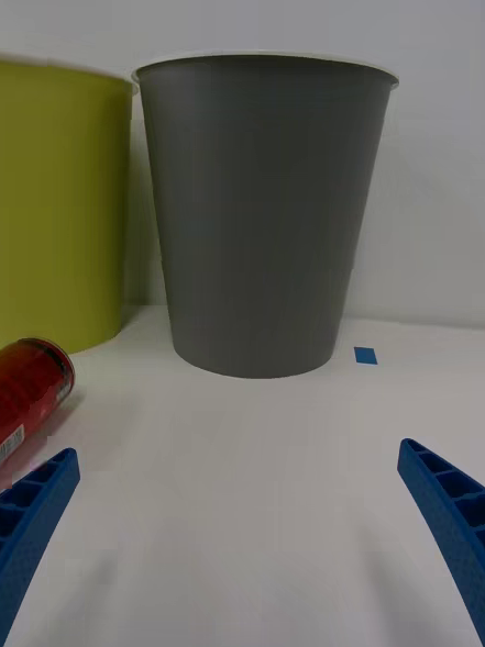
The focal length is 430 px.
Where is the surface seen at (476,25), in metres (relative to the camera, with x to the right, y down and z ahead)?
(0.212, -0.269, 0.393)

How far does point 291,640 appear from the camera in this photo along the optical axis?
15.8cm

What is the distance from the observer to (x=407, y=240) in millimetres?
471

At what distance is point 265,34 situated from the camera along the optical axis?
1.342ft

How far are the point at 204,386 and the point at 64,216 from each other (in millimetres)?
175

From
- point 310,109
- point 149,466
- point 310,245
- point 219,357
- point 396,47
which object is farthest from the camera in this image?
point 396,47

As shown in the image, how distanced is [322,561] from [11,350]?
21.4cm

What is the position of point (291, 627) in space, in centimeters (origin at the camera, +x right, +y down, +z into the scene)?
(1.9, 11.8, 16.3)

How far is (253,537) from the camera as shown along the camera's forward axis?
0.203 m

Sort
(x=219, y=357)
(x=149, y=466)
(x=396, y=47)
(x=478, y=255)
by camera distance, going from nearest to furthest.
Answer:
(x=149, y=466) → (x=219, y=357) → (x=396, y=47) → (x=478, y=255)

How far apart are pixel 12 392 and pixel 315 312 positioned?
225 mm

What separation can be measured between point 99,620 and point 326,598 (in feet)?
0.298

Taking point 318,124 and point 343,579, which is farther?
point 318,124

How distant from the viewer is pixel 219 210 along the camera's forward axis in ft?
1.008

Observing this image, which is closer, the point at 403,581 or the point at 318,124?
the point at 403,581

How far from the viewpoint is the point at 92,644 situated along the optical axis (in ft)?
0.505

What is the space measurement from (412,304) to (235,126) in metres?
0.314

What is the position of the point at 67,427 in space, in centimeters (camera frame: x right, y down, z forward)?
(-11.5, 6.9, 28.0)

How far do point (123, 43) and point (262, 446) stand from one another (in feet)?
1.326

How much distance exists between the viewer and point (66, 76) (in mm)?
301

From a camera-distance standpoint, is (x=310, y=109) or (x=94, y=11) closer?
(x=310, y=109)

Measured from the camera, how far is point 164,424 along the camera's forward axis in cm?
28.9

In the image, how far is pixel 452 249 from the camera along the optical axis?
1.543ft
